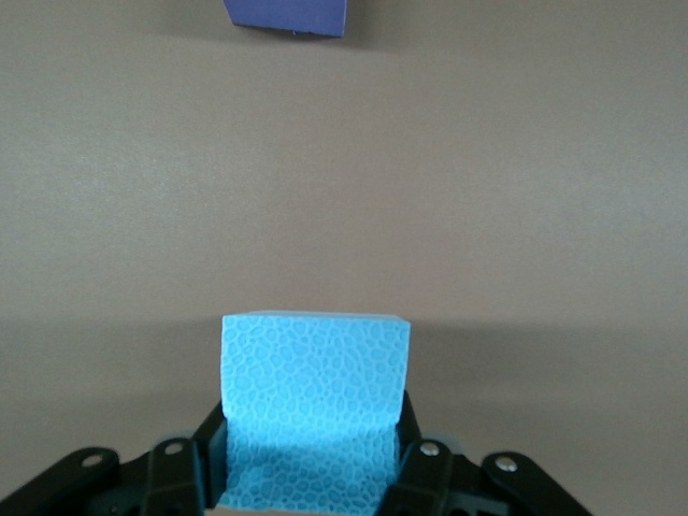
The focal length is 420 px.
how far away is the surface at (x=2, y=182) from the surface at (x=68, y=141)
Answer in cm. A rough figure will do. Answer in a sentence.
The actual distance between the surface at (x=68, y=141) and the surface at (x=2, y=182) is close to 4 cm.
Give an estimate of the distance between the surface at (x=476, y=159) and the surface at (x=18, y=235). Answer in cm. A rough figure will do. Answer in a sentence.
A string stretched from the surface at (x=476, y=159) to the surface at (x=18, y=235) would measure 24 cm.
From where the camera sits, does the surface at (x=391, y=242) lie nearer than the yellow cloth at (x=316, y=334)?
I don't see the yellow cloth anywhere in the frame.
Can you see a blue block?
yes
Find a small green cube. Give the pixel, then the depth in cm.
I can't answer that: there isn't a small green cube in the photo.
